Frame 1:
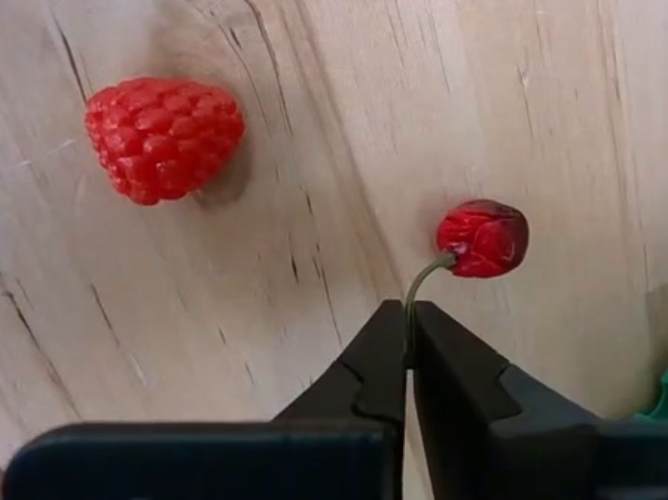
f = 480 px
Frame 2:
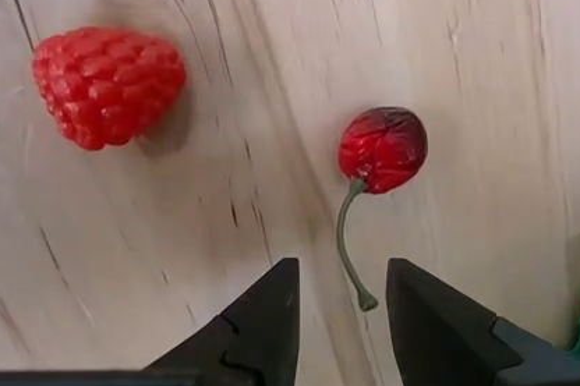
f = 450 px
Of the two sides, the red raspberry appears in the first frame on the left.
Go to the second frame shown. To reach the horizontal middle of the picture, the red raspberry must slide right.
